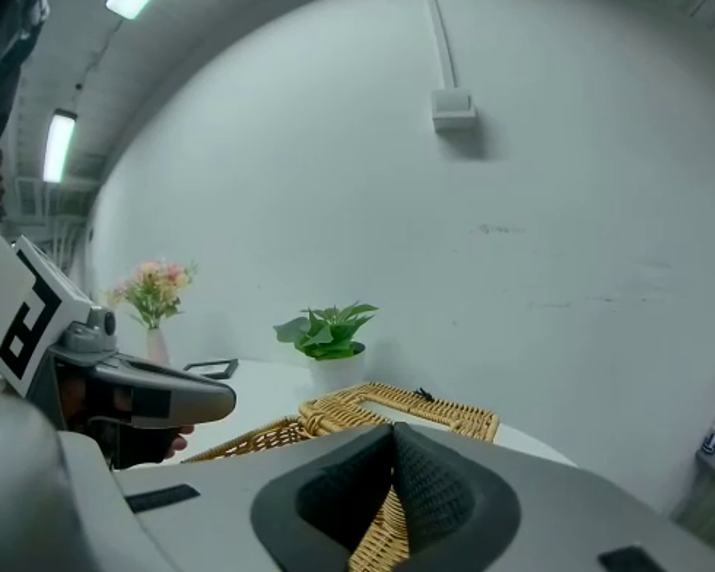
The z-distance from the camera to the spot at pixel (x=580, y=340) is 0.31 m.
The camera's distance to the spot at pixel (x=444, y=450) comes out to 0.07 m.
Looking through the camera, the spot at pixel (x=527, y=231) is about 0.36 m away.
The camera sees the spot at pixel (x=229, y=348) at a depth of 0.67 m.
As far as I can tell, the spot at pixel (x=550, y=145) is 0.33 m from the camera.
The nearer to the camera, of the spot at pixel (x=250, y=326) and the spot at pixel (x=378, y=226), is the spot at pixel (x=378, y=226).
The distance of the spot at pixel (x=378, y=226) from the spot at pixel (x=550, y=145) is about 0.42 m.
